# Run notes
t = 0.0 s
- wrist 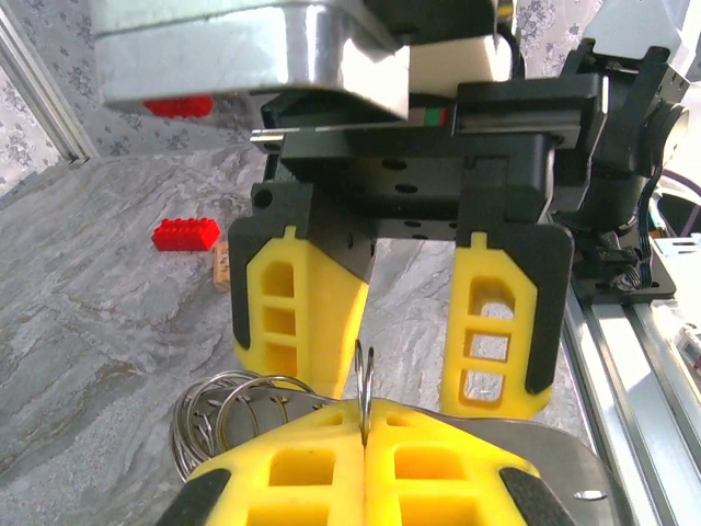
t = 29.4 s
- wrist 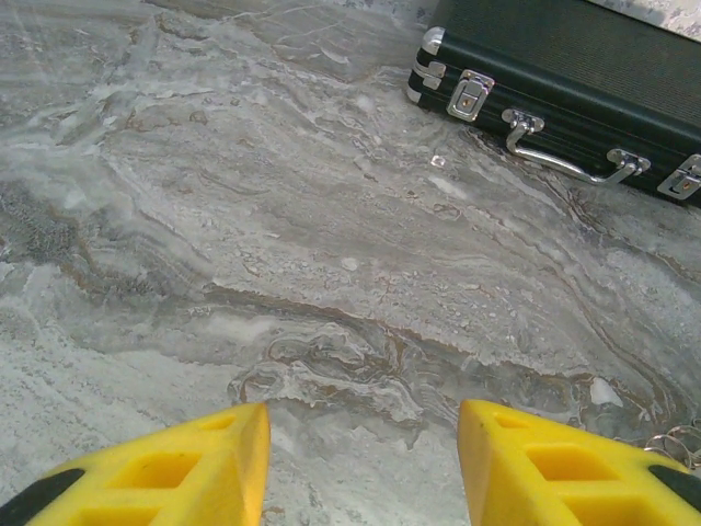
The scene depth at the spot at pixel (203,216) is 11.0 inches.
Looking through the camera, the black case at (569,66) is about 13.8 inches away.
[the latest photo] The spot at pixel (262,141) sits 12.9 inches from the camera.
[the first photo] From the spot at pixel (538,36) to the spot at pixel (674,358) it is 18.5 inches.
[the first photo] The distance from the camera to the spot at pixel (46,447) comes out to 12.2 inches.
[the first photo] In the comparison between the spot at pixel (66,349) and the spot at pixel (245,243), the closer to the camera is the spot at pixel (245,243).
